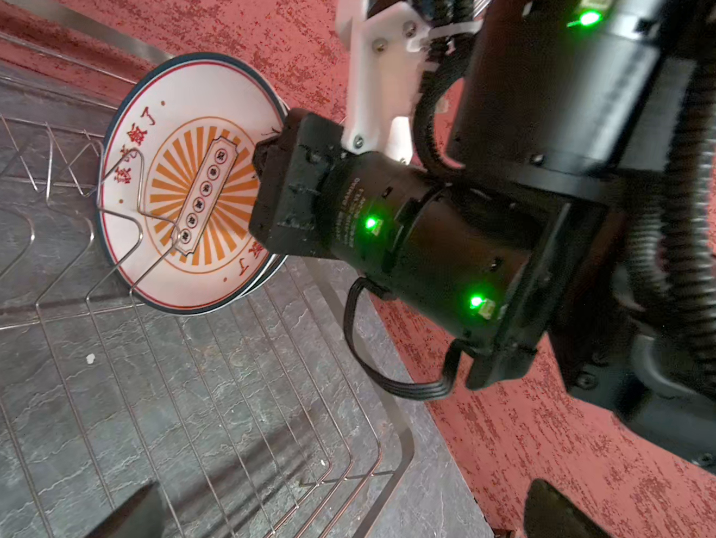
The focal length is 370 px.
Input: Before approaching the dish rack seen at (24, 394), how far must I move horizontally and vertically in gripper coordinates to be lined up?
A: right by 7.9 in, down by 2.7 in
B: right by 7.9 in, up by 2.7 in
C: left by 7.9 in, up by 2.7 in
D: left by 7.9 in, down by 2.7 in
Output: D
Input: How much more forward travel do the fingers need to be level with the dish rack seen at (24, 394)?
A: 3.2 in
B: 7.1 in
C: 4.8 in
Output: C
